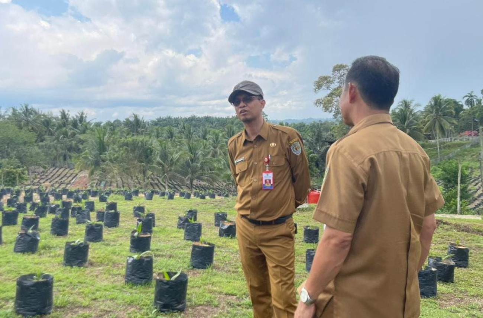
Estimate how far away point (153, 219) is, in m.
8.22
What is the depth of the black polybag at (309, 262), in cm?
504.7
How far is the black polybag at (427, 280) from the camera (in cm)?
416.0
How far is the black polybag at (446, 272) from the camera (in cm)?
476.6
